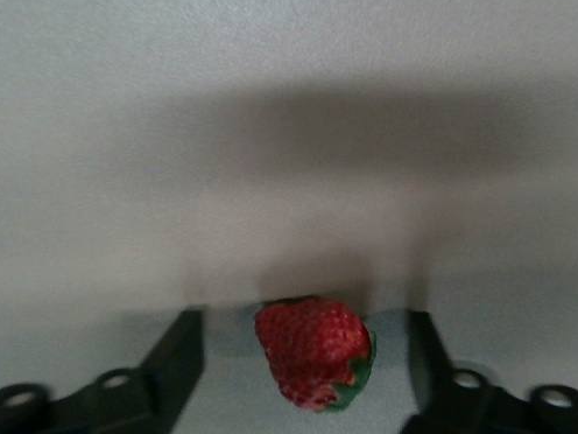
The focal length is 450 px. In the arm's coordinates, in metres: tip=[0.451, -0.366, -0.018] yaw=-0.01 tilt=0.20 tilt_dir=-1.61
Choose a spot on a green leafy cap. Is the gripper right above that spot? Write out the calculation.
Green leafy cap: pixel (351, 391)
Where the gripper would land: (305, 330)
Gap right in the picture: about 0.016 m
Gap up in the picture: about 0.006 m (measured parallel to the ground, though from here the point appears below the landing spot)
Picture right, in the arm's axes = (cos(yaw), sin(yaw)) = (cos(-0.01), sin(-0.01)) = (1.000, -0.010)
Picture up, in the arm's axes = (-sin(yaw), cos(yaw)) = (0.010, 1.000)
Move = gap right * picture right + gap up * picture up = 0.016 * (1.000, -0.010) + 0.006 * (0.010, 1.000) = (0.016, 0.006) m
Target = tip + move = (0.451, -0.366) + (0.016, 0.006) = (0.467, -0.360) m
Length of the move = sqrt(0.016^2 + 0.006^2) = 0.017 m
Lined up (within 0.02 m)? 0.017 < 0.02, so yes
